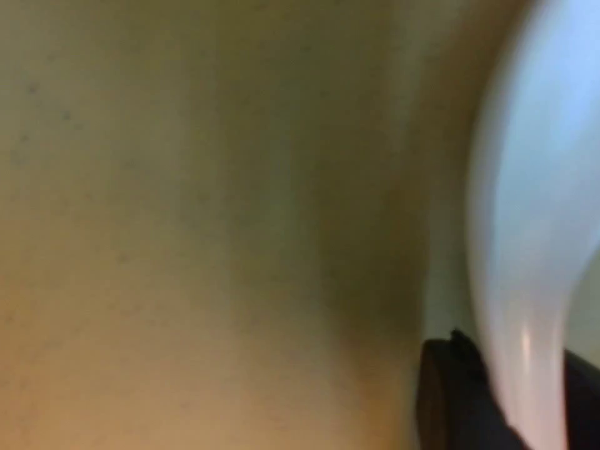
What's the camera's distance to point (345, 25)?
(a) 0.061 m (b) 0.110 m

(b)

Quick one: depth of point (442, 80)?
(a) 0.113 m (b) 0.059 m

(a)

What depth does the camera see point (423, 132) at?
(a) 0.116 m (b) 0.230 m

(a)

the depth at point (414, 233)?
(a) 0.121 m (b) 0.062 m

(a)

